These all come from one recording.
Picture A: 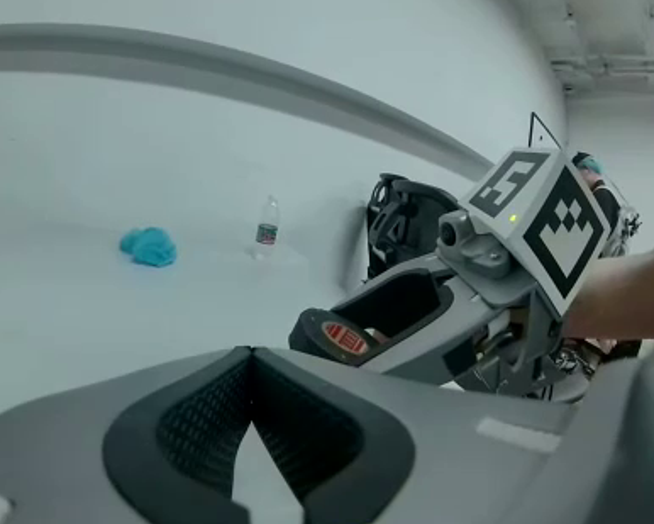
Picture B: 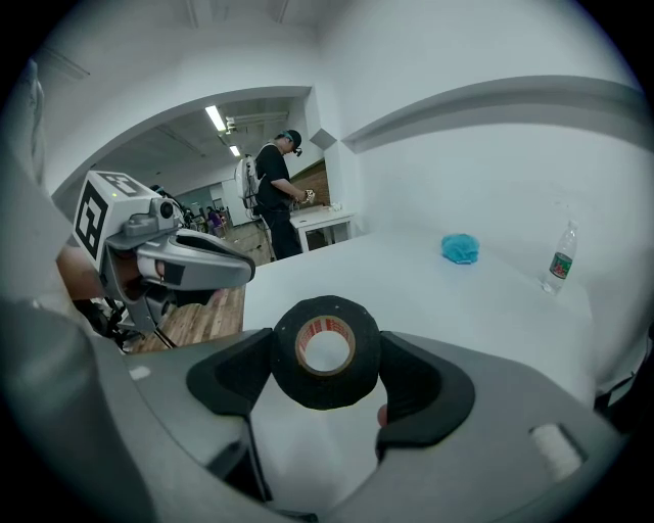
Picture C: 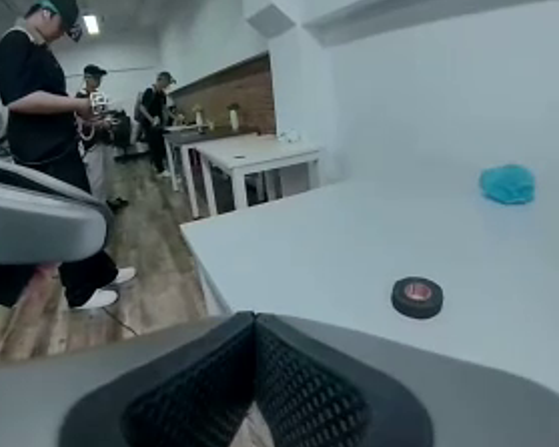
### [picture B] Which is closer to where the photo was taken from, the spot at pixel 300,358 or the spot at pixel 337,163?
The spot at pixel 300,358.

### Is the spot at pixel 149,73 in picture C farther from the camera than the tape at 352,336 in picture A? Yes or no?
Yes.

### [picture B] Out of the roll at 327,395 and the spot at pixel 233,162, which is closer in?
The roll at 327,395.

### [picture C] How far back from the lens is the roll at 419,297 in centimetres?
Roughly 40.9 centimetres.

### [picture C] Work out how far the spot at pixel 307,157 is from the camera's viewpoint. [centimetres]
Roughly 163.3 centimetres.

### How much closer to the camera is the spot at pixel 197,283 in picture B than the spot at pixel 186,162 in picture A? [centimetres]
75.2 centimetres.

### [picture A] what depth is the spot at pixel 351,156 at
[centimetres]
Roughly 127.1 centimetres.

